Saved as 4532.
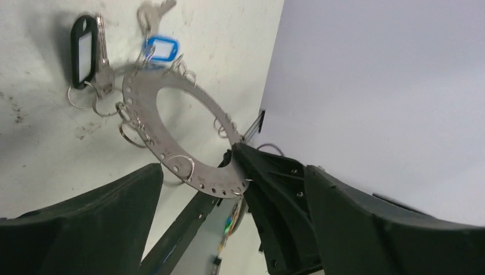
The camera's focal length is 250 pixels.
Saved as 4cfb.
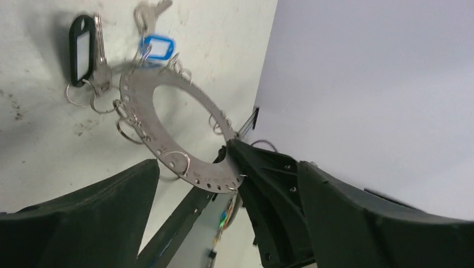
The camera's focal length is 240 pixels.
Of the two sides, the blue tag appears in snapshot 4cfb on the left.
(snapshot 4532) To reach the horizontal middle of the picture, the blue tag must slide right.
